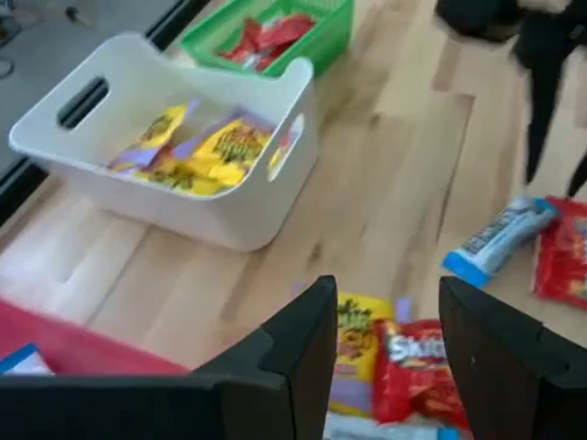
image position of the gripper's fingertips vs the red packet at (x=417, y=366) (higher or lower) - Higher.
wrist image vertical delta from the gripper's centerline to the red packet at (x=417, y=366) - Down 4 in.
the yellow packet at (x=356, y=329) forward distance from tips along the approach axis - 4 in.
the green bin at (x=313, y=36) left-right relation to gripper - Left.
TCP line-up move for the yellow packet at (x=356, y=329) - Left 0 in and down 4 in.
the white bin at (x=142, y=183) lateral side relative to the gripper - Left.
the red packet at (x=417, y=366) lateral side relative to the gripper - Right.
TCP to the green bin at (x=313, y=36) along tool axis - 12 in.
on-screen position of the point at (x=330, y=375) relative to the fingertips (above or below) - Below.
